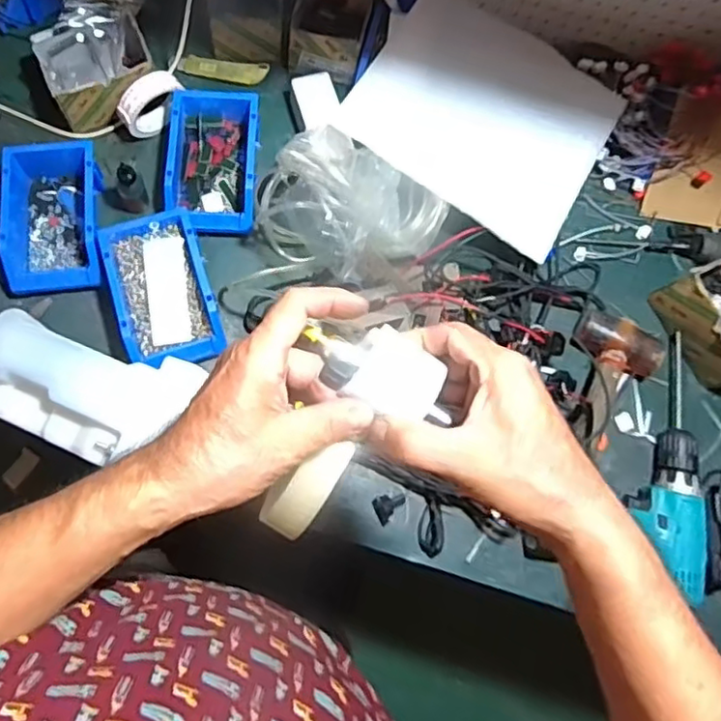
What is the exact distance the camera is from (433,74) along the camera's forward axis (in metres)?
0.80

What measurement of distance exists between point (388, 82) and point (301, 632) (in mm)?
641

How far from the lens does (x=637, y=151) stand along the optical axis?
0.86 meters

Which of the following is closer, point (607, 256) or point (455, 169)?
point (455, 169)

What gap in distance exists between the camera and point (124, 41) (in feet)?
2.57

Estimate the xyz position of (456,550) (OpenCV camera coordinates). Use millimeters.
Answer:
(102, 205, 795)

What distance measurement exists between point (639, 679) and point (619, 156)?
0.73m

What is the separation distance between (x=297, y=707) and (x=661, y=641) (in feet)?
0.61

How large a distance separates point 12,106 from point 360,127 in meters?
0.51

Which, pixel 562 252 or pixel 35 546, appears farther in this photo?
pixel 562 252

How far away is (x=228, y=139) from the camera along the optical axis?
81.0 cm

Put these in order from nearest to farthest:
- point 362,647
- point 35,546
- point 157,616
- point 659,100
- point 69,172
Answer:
point 35,546 < point 157,616 < point 69,172 < point 659,100 < point 362,647

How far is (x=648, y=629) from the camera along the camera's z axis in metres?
0.36

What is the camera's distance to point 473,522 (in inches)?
31.50

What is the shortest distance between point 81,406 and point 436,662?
1.18 m

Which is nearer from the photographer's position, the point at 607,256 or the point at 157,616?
the point at 157,616

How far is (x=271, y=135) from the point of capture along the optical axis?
2.816ft

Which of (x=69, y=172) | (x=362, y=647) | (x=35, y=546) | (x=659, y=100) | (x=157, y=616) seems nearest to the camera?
(x=35, y=546)

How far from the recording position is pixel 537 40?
2.842 feet

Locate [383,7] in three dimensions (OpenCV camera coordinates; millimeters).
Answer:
(32, -500, 816)

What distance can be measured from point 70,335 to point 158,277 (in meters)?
0.14

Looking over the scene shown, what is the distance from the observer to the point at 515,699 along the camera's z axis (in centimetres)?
150.3

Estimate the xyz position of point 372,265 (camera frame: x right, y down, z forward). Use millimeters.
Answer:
(11, -131, 816)
